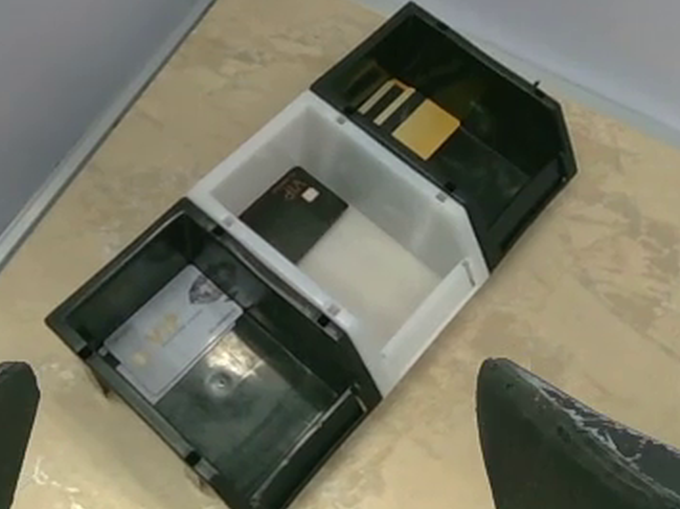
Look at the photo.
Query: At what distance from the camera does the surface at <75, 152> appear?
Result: 58.6 centimeters
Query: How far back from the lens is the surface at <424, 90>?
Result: 63.3 centimeters
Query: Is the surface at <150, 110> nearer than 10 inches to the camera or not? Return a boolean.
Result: False
